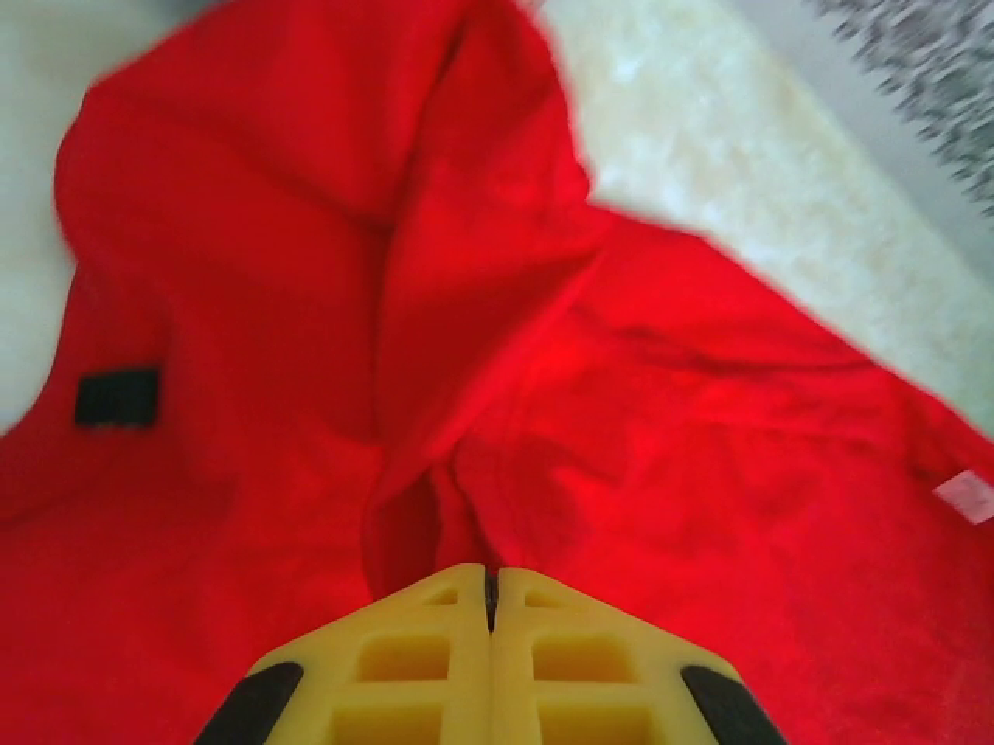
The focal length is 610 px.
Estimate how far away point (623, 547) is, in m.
0.252
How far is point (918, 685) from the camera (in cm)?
36.2
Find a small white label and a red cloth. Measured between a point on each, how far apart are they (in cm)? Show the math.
Small white label: at (966, 494), depth ≈ 42.3 cm
Red cloth: at (622, 388), depth ≈ 27.1 cm
Gap across the image ≈ 28.7 cm
Depth gap = 42.3 - 27.1 = 15.2 cm
Straight-line distance = √(gap across the image² + depth gap²) = √(28.7² + 15.2²) = 32.5 cm
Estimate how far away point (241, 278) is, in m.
0.180
